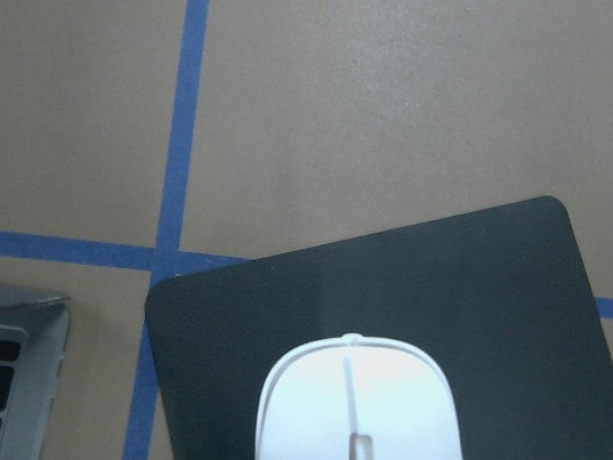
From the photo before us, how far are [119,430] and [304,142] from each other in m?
0.148

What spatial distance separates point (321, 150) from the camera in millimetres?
251

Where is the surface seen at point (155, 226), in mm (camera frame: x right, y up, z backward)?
(-65, 1, -232)

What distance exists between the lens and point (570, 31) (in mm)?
288

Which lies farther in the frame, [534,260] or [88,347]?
[534,260]

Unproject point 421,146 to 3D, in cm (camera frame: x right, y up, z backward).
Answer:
(5.7, 4.1, -26.1)

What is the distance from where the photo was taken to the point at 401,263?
9.77 inches

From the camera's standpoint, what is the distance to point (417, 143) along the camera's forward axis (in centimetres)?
26.1

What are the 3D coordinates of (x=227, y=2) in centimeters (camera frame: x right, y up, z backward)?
(-3.8, 10.9, -25.5)

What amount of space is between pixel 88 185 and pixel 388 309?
143 mm

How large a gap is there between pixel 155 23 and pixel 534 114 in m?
0.195

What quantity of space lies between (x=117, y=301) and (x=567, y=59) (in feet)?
0.855

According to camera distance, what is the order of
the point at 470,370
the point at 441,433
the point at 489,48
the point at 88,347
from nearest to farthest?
the point at 441,433 < the point at 88,347 < the point at 470,370 < the point at 489,48

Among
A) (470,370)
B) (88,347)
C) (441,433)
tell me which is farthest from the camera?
(470,370)

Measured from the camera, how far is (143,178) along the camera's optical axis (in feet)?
0.769

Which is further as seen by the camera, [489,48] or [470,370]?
[489,48]

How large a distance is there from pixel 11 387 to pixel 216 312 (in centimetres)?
8.2

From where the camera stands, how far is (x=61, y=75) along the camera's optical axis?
236 millimetres

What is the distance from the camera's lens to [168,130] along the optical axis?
240 mm

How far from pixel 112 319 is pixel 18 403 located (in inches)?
1.77

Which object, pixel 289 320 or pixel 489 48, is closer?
pixel 289 320

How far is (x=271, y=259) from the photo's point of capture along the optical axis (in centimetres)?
23.8

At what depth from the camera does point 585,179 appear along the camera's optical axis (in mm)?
274
